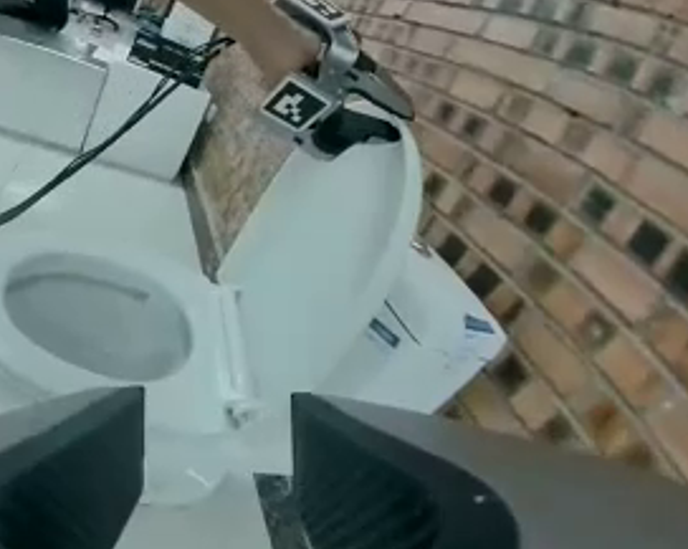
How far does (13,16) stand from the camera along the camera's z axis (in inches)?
51.00

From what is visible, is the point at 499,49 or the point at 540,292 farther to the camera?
the point at 499,49

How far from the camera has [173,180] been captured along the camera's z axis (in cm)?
178.6

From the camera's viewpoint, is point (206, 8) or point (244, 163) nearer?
point (206, 8)

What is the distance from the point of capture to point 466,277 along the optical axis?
64.1 centimetres

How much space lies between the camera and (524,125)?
58.8 centimetres

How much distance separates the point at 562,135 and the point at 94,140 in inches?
68.99

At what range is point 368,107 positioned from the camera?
41.1 centimetres

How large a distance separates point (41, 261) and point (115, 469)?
1.642 feet

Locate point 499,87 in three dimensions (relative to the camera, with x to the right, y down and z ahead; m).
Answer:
(0.285, -0.307, 0.626)

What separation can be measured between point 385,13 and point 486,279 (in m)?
0.711

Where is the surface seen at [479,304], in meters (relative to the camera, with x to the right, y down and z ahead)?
(0.189, 0.044, 0.557)

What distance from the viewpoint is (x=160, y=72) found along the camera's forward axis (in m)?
1.403

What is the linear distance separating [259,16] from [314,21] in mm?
56

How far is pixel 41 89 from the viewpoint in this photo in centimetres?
114.3

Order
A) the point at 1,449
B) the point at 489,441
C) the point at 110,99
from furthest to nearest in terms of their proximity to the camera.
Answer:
the point at 110,99
the point at 489,441
the point at 1,449

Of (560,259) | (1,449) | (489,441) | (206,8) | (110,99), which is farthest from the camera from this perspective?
(110,99)

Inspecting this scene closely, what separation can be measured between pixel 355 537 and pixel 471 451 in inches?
1.80

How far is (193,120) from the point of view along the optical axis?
1613mm

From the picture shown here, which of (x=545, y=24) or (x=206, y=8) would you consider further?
(x=545, y=24)

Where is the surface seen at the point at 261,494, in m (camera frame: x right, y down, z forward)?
(-0.160, 0.513, 0.834)

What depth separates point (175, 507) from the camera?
26.93 inches

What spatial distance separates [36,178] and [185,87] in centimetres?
79.8
